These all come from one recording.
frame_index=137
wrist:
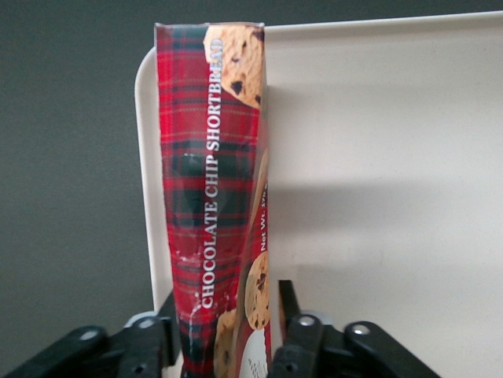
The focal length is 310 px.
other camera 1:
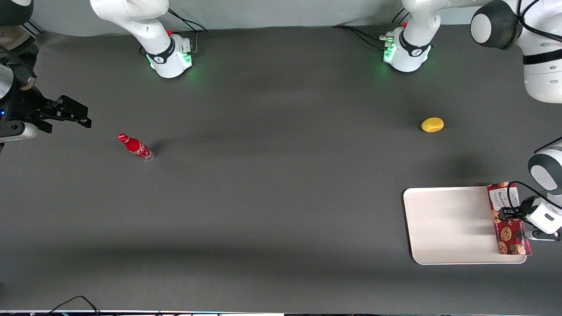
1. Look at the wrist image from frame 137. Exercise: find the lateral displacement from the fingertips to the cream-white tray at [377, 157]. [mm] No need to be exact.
90 millimeters right
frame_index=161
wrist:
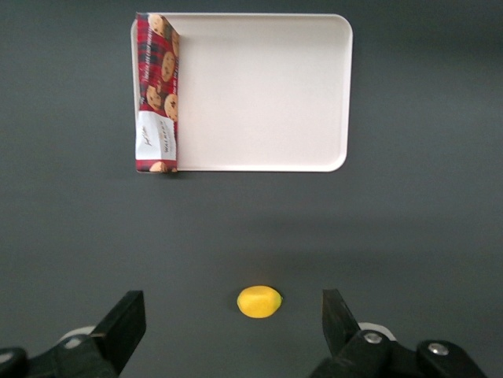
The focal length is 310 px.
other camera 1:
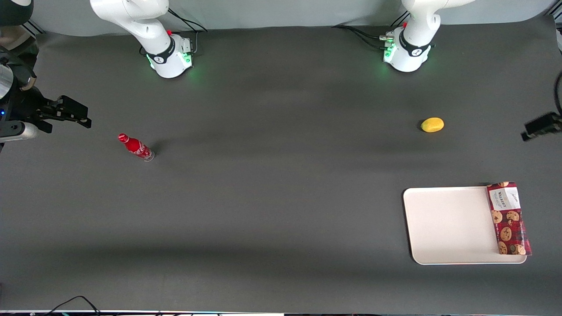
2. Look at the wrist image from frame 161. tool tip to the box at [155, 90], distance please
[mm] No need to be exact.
397 millimeters
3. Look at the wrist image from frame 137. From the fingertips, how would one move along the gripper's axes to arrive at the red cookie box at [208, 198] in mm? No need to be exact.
3 millimeters left; 60 millimeters up; 52 millimeters back
